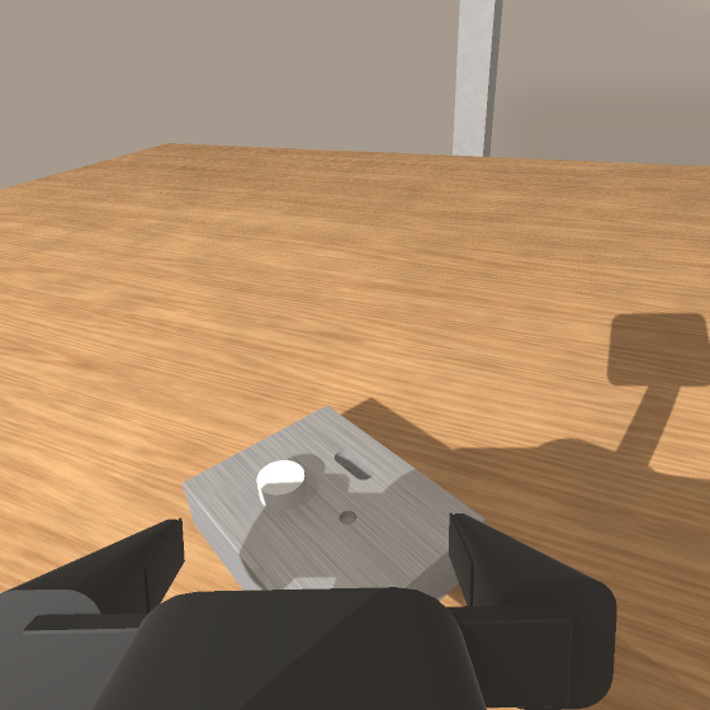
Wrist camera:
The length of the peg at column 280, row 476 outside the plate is 9 millimeters.
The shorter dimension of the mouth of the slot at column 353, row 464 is 8 millimeters.
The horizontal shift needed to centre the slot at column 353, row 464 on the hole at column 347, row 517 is 30 millimeters.
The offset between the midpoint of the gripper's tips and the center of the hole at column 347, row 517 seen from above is 33 millimeters.
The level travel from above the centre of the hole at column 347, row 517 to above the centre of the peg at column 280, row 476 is 32 millimeters.
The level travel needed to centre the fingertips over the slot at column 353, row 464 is 62 millimeters.
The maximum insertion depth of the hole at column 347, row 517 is 4 millimeters.
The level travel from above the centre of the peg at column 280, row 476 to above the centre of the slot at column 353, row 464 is 34 millimeters.
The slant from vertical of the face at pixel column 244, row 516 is 90°.
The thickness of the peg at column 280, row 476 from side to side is 20 millimeters.
